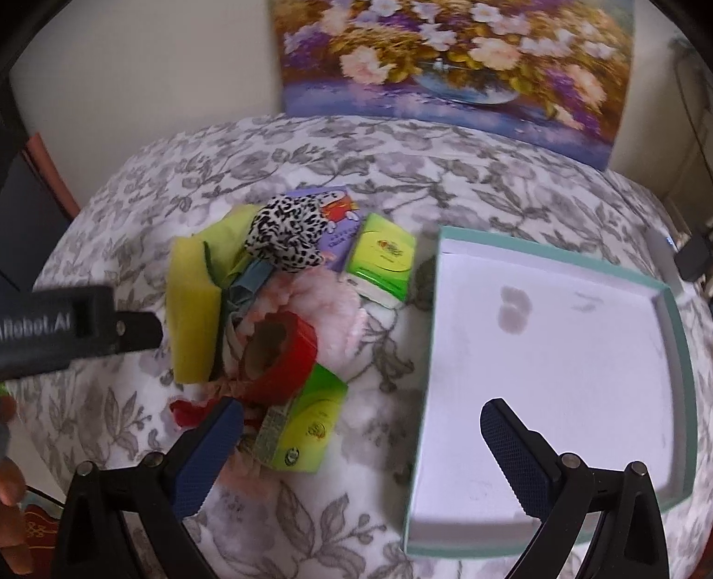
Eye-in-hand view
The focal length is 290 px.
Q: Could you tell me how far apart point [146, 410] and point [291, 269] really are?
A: Looks like 17.9cm.
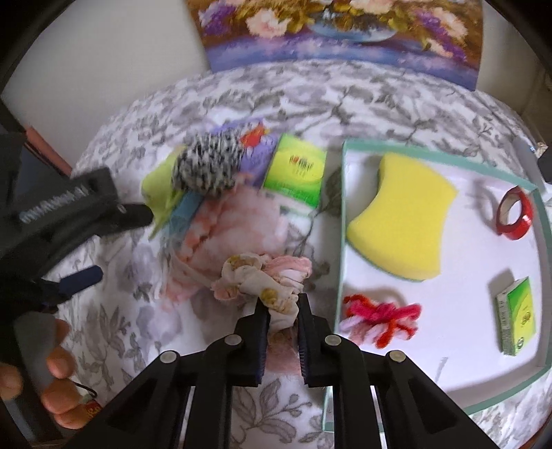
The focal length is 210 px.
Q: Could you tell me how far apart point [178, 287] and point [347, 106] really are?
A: Looks like 28.7cm.
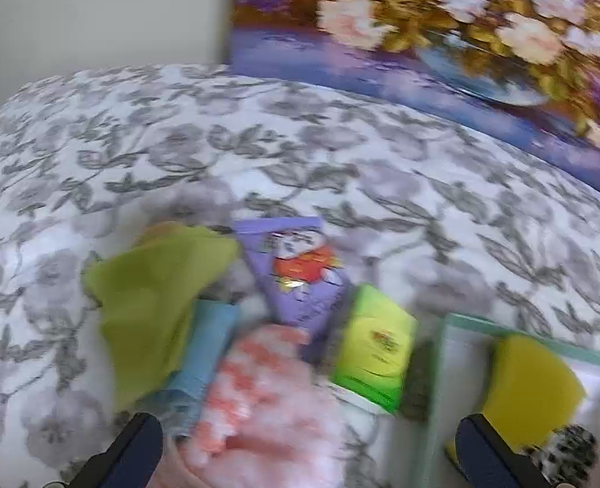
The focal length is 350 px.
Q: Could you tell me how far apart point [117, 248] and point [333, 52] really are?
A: Looks like 32.9cm.
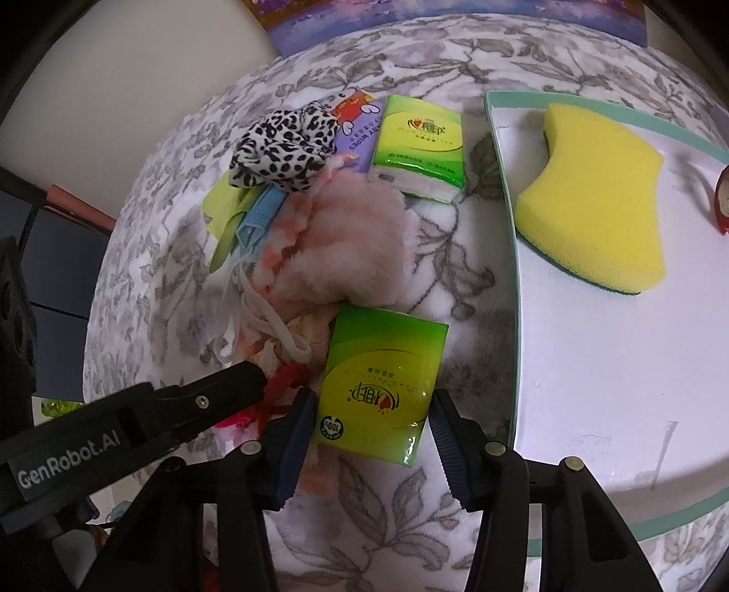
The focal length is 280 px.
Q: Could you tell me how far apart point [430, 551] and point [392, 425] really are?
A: Looks like 8.1cm.
